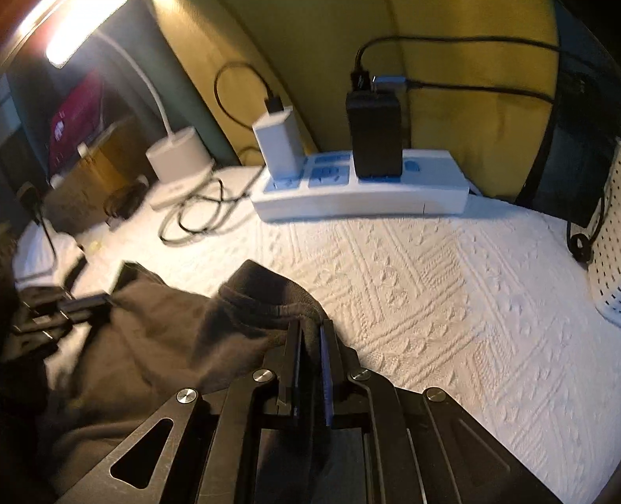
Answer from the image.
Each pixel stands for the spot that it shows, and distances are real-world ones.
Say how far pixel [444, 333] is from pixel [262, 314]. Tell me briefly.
Close to 105 mm.
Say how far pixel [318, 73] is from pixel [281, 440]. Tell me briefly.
Close to 257 mm.
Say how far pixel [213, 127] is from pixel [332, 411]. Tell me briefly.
Close to 338 mm.
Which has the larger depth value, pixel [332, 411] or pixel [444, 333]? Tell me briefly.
Pixel [444, 333] sits farther back.
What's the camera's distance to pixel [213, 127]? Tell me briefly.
278 mm, roughly.
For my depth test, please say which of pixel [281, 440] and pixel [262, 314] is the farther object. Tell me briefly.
That would be pixel [262, 314].
